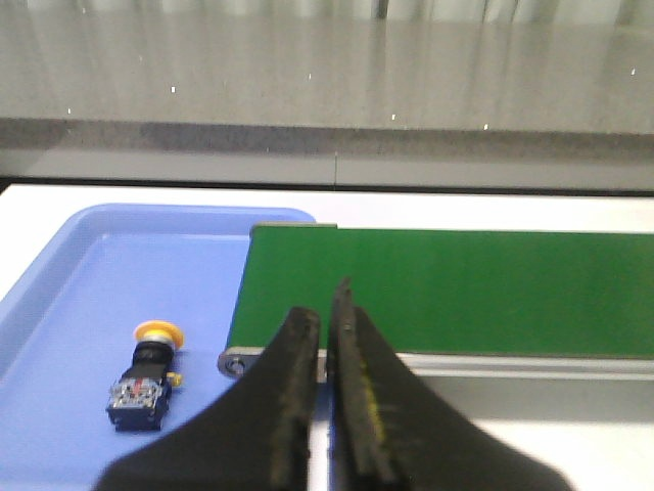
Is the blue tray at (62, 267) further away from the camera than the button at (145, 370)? yes
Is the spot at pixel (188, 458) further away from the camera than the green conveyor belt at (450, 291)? no
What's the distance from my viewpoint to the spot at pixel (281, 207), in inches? approx. 22.0 inches
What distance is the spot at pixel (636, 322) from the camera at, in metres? approx. 0.363 metres
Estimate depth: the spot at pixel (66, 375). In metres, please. approx. 0.398 metres
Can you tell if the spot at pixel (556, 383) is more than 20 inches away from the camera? no
